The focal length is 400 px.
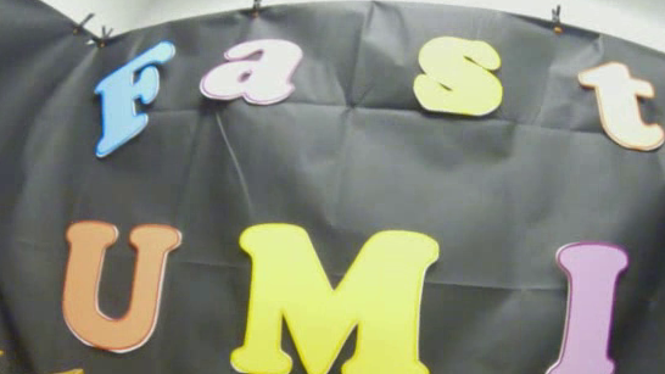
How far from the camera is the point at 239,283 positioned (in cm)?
67.9

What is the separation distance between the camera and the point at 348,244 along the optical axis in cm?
67.9

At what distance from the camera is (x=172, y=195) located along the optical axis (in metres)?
0.77

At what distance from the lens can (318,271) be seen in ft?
2.21

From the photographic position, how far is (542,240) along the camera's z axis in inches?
25.91

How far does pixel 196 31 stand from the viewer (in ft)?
2.99

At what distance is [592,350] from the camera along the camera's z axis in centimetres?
55.7

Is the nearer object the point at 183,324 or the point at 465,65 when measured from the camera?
the point at 183,324

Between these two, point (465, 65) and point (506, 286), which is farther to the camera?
point (465, 65)

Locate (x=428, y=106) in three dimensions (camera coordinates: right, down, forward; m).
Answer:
(0.186, -0.193, 0.773)

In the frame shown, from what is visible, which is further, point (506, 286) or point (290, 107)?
point (290, 107)

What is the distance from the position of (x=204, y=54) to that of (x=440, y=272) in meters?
0.79

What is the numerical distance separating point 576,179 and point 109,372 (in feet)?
3.54

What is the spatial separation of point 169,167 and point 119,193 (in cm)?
13.5

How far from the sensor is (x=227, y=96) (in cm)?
80.7

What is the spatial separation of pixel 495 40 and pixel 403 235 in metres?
0.60

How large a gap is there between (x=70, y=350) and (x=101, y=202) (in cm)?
37.7

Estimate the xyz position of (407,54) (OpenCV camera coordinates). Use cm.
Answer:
(15.2, -34.6, 82.7)

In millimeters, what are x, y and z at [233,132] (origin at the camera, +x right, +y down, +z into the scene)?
(-204, -135, 789)

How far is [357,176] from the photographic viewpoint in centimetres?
72.1

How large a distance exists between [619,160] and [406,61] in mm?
531
